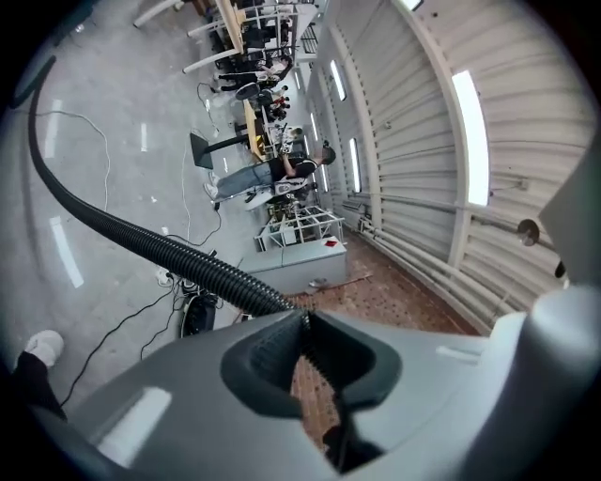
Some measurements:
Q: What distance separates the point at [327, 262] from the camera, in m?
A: I'd say 1.769 m.
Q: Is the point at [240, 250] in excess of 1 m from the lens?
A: Yes.
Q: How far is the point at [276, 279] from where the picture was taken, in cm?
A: Estimated at 177.8 cm.
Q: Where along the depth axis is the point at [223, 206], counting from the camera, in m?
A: Its depth is about 1.796 m.
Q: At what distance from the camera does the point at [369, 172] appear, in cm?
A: Approximately 267.5 cm.
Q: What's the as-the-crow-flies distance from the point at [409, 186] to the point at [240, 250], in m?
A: It comes to 2.897 m.
